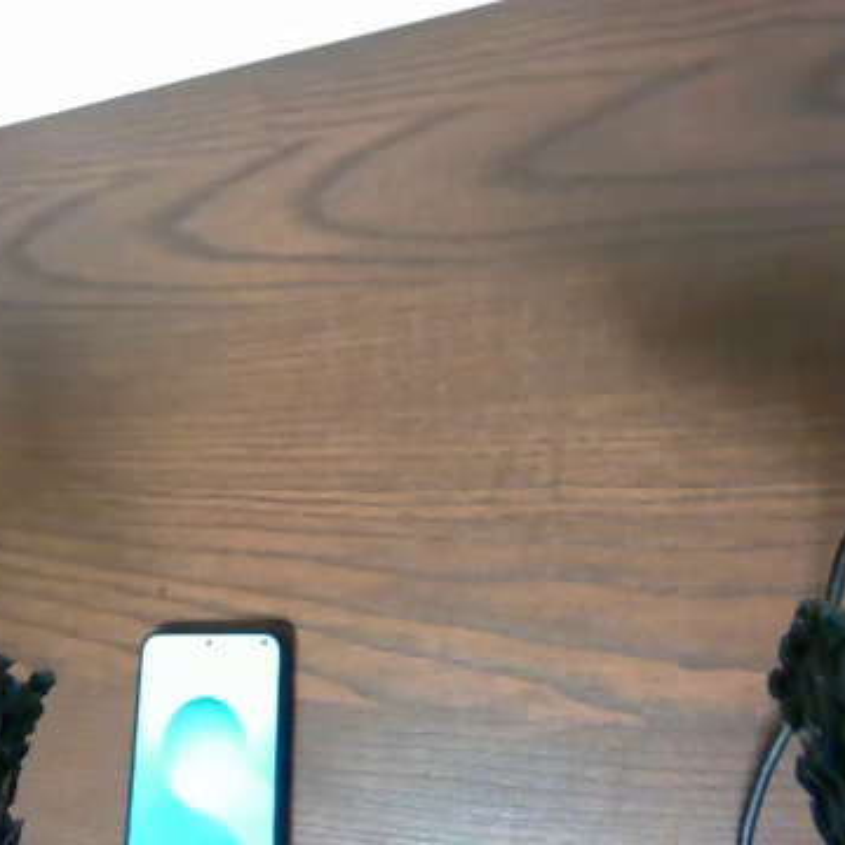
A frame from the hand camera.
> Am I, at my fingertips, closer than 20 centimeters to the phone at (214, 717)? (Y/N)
N
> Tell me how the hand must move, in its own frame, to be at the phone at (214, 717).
left by 6.9 centimeters, down by 18.2 centimeters, forward by 17.3 centimeters
